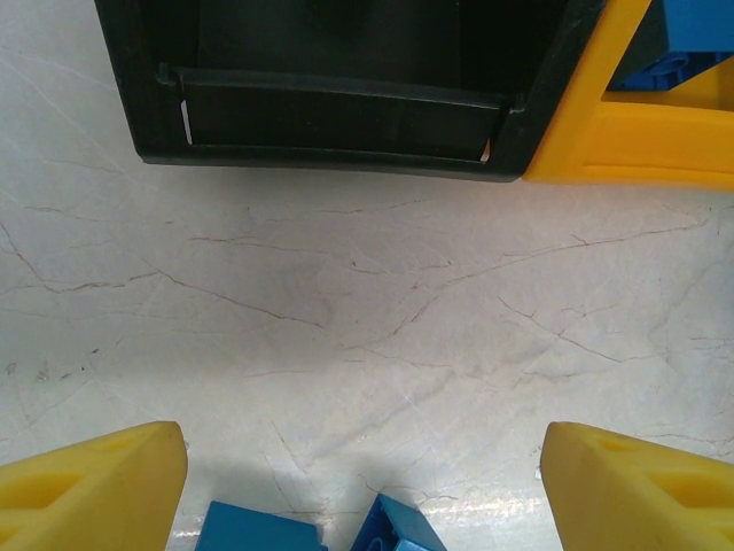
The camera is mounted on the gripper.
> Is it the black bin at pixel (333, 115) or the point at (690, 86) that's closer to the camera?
black bin at pixel (333, 115)
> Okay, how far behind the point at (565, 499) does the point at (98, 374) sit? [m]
0.067
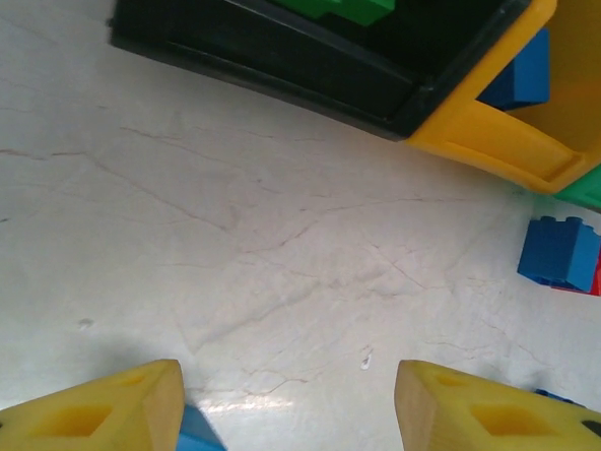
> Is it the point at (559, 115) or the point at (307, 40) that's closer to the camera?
point at (307, 40)
